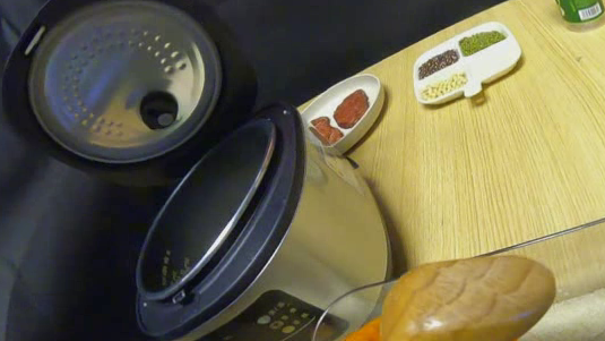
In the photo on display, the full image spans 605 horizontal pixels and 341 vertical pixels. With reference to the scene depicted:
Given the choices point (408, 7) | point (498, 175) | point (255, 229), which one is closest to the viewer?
point (255, 229)

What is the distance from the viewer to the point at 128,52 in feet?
0.98

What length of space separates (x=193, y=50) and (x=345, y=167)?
0.18 m

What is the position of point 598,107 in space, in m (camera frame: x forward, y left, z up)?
(0.248, -0.268, 0.066)

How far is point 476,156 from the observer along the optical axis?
0.33 meters

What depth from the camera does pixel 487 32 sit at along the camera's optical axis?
0.46 m

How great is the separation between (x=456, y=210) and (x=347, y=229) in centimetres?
12.8

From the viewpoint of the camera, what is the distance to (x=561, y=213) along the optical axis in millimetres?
221

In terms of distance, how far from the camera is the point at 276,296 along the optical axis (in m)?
0.21

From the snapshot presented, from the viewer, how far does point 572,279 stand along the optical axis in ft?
0.57

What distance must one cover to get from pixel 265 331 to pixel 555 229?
224 millimetres

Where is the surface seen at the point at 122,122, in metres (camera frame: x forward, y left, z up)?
(0.360, 0.202, 0.052)

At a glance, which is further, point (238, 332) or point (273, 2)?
point (273, 2)

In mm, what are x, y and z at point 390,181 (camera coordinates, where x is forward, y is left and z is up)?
(410, -101, -15)

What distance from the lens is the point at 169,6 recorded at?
0.857ft

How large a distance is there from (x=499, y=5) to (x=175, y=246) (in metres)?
0.67

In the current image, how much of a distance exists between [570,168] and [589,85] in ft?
0.40

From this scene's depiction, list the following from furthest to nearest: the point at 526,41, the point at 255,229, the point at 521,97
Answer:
the point at 526,41
the point at 521,97
the point at 255,229

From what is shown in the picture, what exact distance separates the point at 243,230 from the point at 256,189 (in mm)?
32

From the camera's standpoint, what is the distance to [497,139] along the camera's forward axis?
12.89 inches

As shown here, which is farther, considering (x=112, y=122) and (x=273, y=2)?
(x=273, y=2)

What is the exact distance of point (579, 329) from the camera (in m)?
0.15

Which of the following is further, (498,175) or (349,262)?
(498,175)
